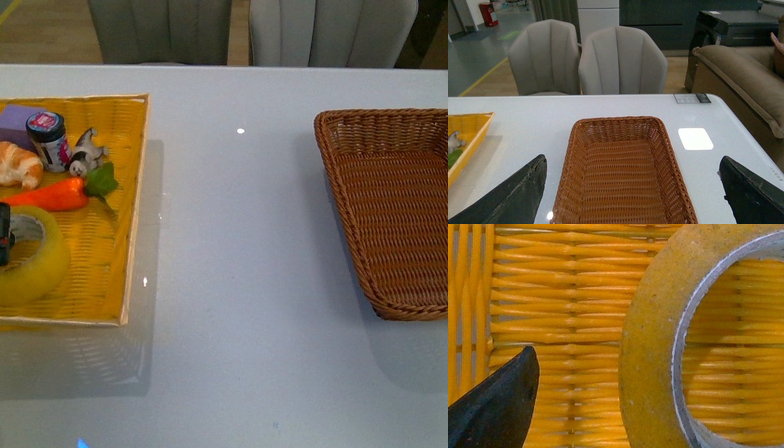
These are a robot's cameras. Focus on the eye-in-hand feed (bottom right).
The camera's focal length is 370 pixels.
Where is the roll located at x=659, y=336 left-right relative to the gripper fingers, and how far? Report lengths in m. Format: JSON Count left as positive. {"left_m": 0.006}
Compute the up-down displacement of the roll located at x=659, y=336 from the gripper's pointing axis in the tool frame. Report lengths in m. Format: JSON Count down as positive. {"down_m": -0.008}
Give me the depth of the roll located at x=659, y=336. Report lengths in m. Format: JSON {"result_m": 0.099}
